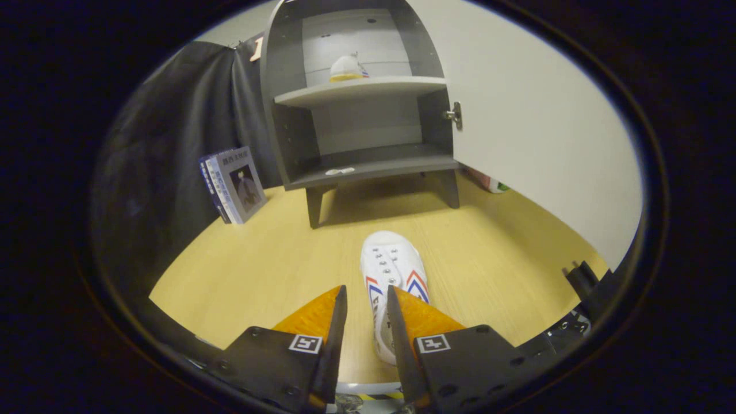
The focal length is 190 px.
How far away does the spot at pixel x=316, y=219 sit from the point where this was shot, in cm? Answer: About 41 cm from the camera.
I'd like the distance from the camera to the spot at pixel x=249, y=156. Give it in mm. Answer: Roughly 504 mm from the viewpoint.
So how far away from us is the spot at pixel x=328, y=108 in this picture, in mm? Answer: Maybe 465 mm.
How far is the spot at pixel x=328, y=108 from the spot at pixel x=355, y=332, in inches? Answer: approx 24 in
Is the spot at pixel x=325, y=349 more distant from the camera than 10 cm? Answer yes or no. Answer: No.
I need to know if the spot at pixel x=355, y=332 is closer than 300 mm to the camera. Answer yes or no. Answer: Yes.
